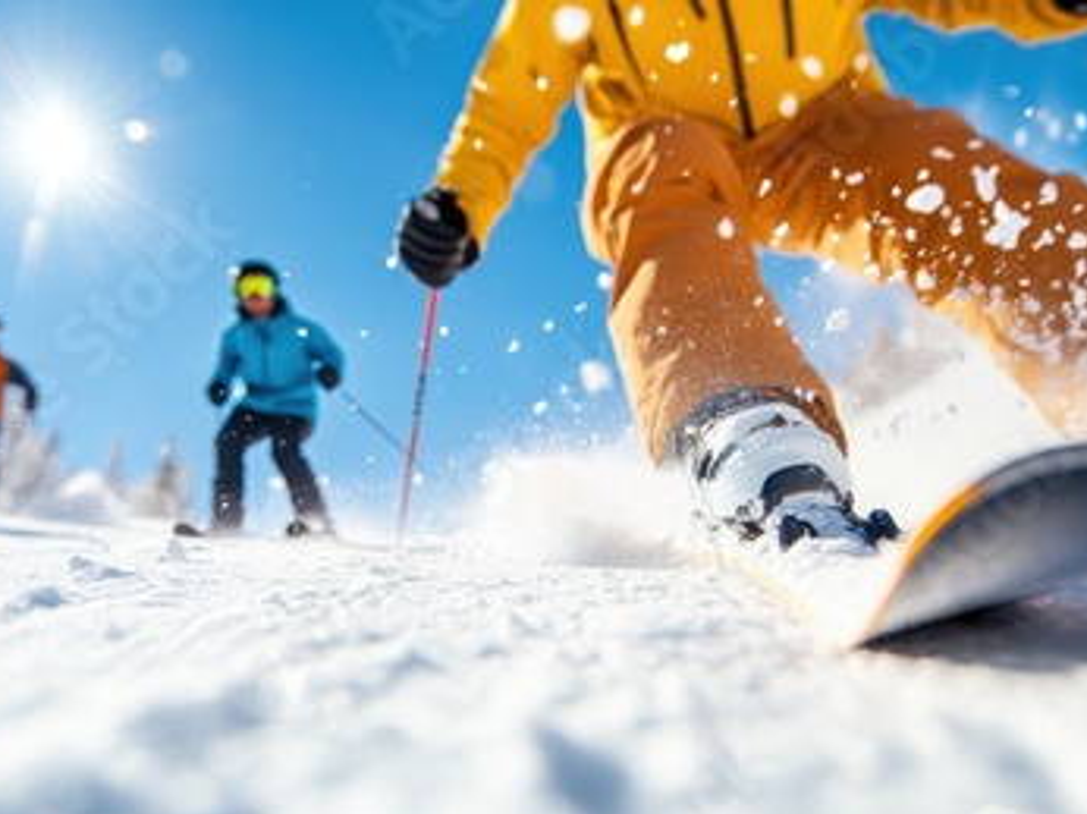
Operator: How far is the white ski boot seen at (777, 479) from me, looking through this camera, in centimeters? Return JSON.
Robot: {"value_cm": 123.4}
